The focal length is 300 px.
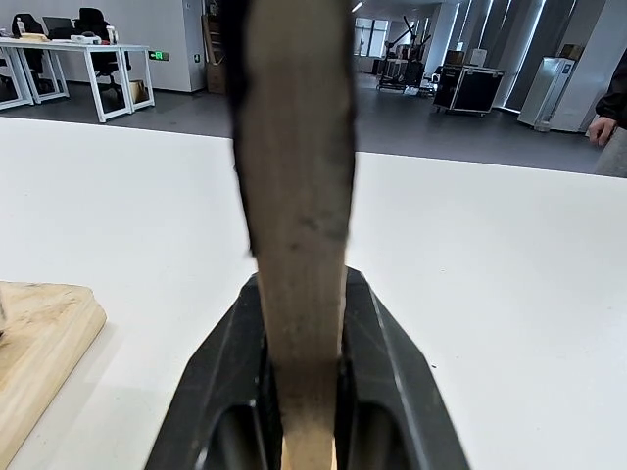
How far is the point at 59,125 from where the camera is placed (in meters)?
0.442

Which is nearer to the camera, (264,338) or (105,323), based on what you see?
(264,338)

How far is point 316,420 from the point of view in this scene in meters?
0.066

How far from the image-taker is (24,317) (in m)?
0.129

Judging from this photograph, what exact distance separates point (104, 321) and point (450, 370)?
18.5 centimetres

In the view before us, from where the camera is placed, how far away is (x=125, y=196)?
0.945ft

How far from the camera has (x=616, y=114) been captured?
36.06 inches

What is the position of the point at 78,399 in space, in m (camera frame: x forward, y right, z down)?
(0.129, -0.100, 0.063)

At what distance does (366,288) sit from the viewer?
0.237 feet

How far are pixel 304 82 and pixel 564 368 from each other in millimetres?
205

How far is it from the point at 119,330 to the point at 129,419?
53 mm

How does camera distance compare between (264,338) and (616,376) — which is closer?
(264,338)

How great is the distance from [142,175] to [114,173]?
0.030m

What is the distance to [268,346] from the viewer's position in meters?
0.059

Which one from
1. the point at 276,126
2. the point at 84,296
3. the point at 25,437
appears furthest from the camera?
the point at 84,296

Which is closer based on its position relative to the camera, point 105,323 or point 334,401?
point 334,401

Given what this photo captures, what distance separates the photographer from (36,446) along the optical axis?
11.2cm

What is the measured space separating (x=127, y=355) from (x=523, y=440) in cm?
18.7

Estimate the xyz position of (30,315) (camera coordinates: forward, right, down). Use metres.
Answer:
(0.131, -0.123, 0.027)

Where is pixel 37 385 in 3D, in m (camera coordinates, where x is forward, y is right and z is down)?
(0.118, -0.109, 0.052)

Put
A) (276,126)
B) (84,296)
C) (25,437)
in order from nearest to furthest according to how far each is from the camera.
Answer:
(276,126) → (25,437) → (84,296)

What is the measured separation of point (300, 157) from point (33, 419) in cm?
15.2

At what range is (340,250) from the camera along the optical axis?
5.6cm
